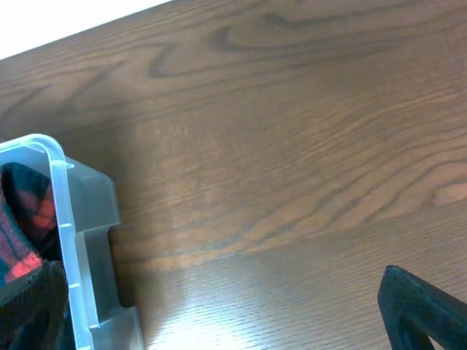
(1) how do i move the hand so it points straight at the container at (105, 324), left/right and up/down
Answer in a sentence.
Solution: To point right at the container at (105, 324), I need to shift 10.9 centimeters left and 17.5 centimeters down.
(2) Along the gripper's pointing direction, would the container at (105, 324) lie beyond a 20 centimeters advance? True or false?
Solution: false
